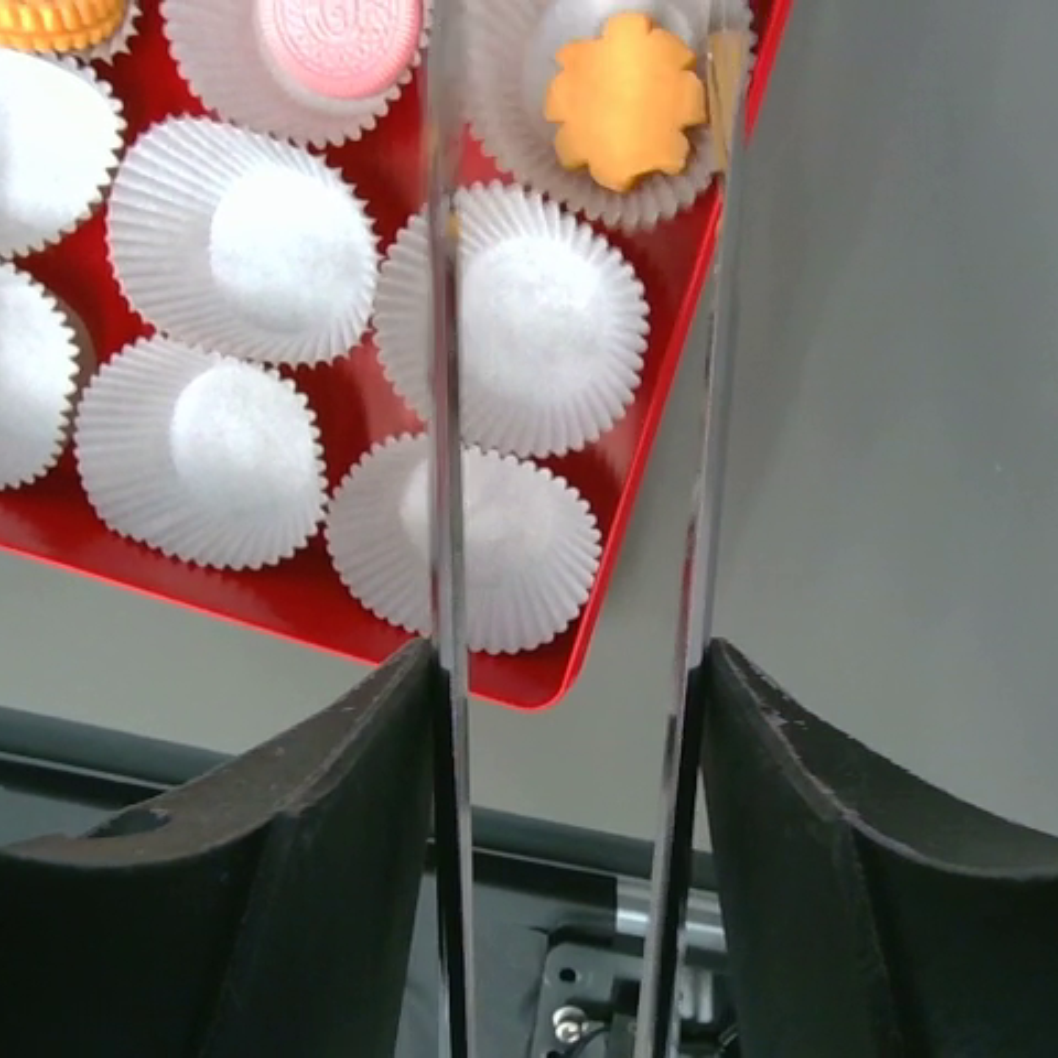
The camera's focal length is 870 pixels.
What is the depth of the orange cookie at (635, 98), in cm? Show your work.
Actual span ≈ 3.9 cm
Endpoints: (557, 123), (698, 79)
Span in pixels = √((698 − 557)² + (123 − 79)²) = 148 px
Distance = focal length × actual span / span in pixels = 870 × 3.9 / 148 = 22.9 cm
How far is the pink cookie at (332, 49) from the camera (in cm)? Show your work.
Actual span ≈ 4.0 cm
Endpoints: (265, 49), (415, 49)
Span in pixels = 415 − 265 = 150 px
Distance = focal length × actual span / span in pixels = 870 × 4.0 / 150 = 23.2 cm
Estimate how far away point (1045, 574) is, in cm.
27.3
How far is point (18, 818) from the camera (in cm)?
34.0
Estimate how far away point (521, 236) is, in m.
0.233
